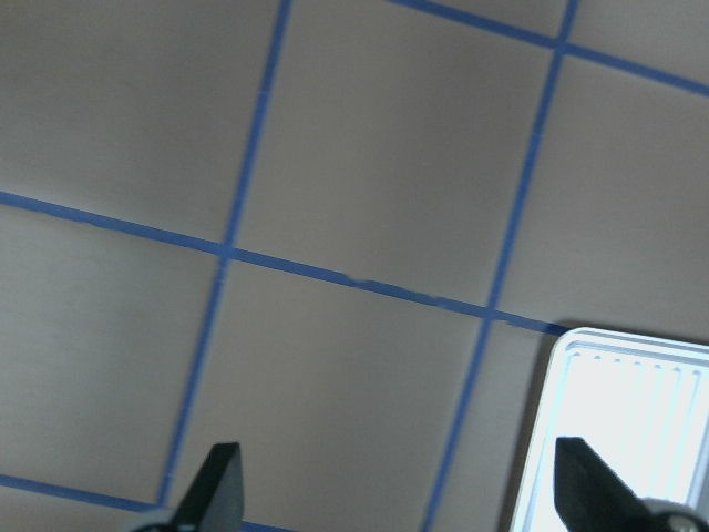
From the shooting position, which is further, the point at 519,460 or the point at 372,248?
the point at 519,460

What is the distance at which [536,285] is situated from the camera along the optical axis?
18.09 inches

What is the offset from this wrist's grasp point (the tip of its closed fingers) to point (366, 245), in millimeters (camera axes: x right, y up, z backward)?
(-6, 75, -282)

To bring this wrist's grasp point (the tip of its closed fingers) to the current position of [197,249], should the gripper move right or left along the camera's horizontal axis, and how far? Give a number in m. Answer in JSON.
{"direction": "left", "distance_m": 0.148}

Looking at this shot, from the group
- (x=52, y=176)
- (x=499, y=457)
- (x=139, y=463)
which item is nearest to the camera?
(x=52, y=176)

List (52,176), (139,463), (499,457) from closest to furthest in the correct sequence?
1. (52,176)
2. (139,463)
3. (499,457)

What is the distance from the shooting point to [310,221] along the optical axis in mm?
436

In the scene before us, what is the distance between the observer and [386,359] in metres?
0.453

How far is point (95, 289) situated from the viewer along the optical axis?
1.394 ft

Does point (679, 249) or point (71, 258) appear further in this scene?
point (679, 249)

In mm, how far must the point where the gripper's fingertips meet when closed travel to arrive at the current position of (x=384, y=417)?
309

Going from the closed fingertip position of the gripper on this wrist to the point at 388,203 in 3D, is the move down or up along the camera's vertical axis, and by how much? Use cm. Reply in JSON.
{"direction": "up", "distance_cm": 11.1}

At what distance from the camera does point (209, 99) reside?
1.373ft

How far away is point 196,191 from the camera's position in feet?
1.393

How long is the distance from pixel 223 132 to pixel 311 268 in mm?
134

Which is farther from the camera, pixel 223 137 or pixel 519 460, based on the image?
pixel 519 460

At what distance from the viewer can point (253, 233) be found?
432mm

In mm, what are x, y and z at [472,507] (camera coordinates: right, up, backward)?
(103, -226, -473)

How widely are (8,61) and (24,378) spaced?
257 mm

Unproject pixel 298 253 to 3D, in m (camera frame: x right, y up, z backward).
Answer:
(-0.053, 0.008, -0.437)

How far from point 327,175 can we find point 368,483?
10.90 inches

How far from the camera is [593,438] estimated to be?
0.478 meters

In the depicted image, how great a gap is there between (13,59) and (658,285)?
0.582 m

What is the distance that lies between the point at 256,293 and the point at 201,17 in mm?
229

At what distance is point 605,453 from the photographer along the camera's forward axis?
48.1 cm

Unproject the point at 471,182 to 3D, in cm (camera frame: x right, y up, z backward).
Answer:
(9.6, 7.0, -44.5)

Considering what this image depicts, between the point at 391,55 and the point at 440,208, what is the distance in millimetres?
135
